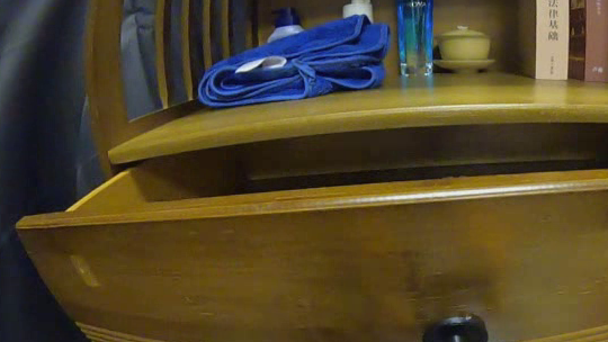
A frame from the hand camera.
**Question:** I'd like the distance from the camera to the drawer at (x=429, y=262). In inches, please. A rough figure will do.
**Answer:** Its depth is about 5in.

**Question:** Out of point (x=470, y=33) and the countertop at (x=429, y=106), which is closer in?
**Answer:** The countertop at (x=429, y=106) sits closer.

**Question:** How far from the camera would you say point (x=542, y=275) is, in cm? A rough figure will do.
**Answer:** 11cm.

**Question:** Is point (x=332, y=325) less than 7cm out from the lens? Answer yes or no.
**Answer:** no

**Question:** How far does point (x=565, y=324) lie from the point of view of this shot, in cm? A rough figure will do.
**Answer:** That's 11cm.

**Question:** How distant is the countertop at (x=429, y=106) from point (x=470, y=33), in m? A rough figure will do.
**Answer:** roughly 0.29m

